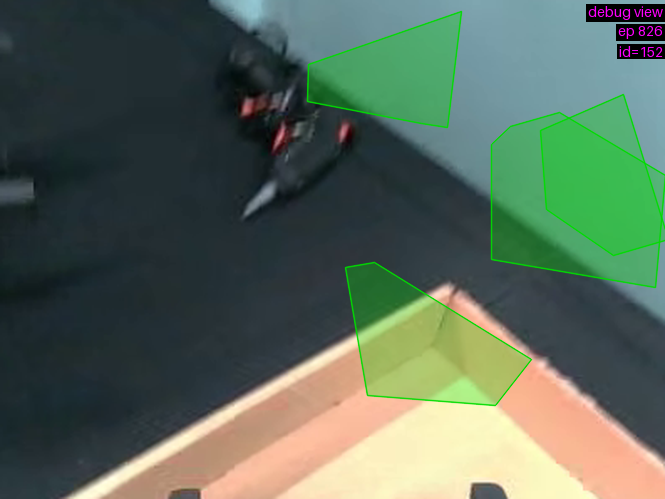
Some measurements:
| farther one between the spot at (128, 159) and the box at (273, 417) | the spot at (128, 159) |
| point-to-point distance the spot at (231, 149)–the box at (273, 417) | 22.6 cm |
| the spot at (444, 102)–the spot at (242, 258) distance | 52.4 cm |
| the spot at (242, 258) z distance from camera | 37.5 cm |
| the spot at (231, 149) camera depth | 44.9 cm |
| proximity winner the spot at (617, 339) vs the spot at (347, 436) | the spot at (347, 436) |
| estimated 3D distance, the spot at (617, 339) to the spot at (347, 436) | 17.1 cm |
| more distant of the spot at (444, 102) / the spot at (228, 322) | the spot at (444, 102) |
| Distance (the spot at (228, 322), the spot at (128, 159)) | 15.1 cm |
